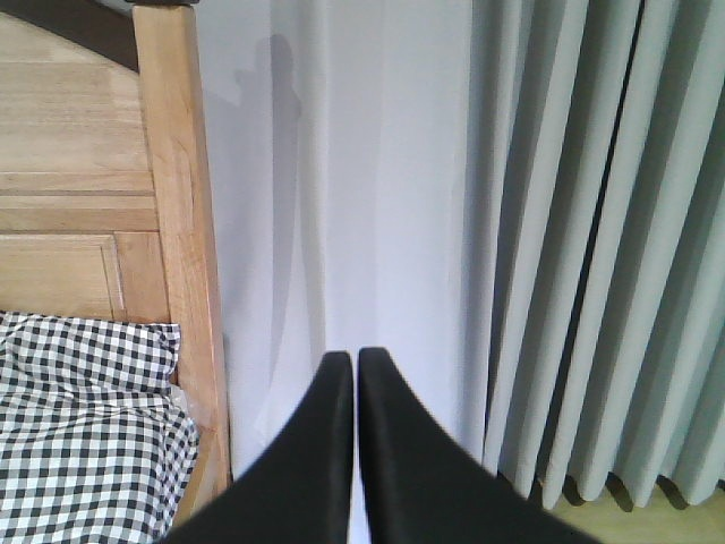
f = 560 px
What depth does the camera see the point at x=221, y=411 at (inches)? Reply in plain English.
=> In this image, the depth of the point at x=221, y=411 is roughly 36.2 in.
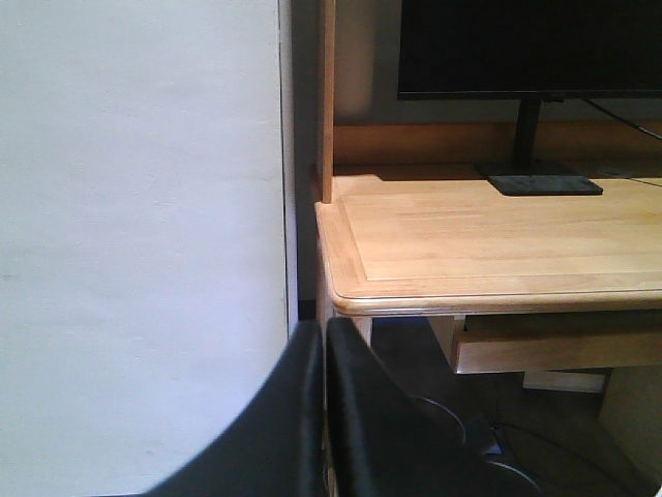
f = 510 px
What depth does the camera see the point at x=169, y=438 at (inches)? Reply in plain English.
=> In this image, the depth of the point at x=169, y=438 is roughly 38.3 in.
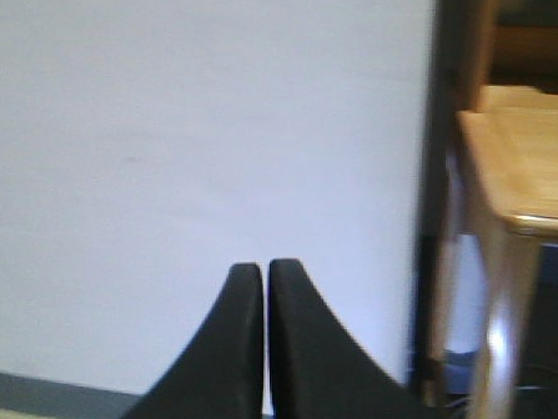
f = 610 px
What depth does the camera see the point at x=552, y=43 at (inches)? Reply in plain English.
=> In this image, the depth of the point at x=552, y=43 is roughly 40.1 in.
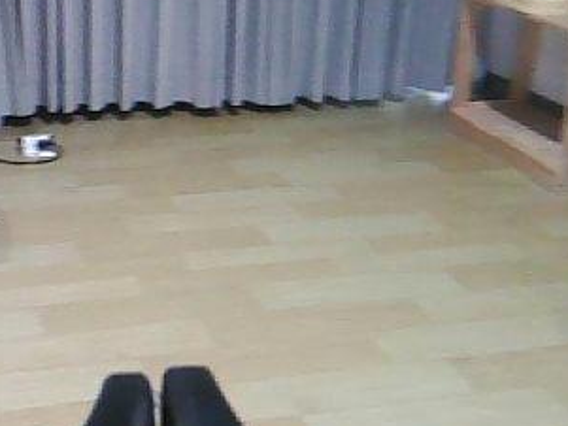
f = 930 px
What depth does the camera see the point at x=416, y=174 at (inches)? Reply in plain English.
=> In this image, the depth of the point at x=416, y=174 is roughly 115.9 in.
